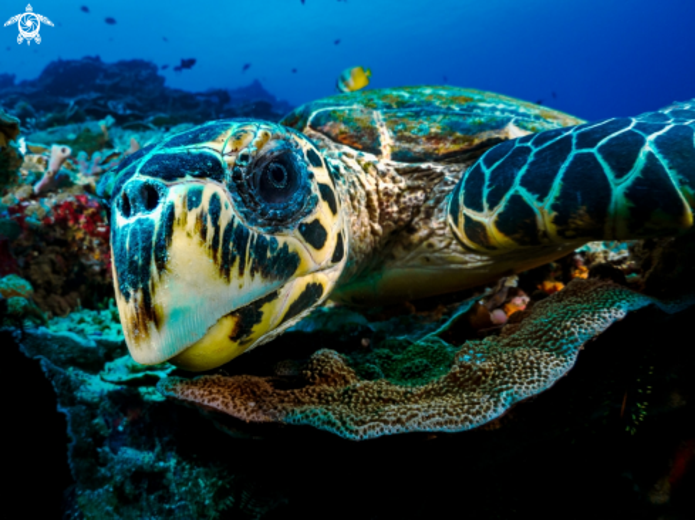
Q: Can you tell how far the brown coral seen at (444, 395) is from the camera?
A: 343mm.
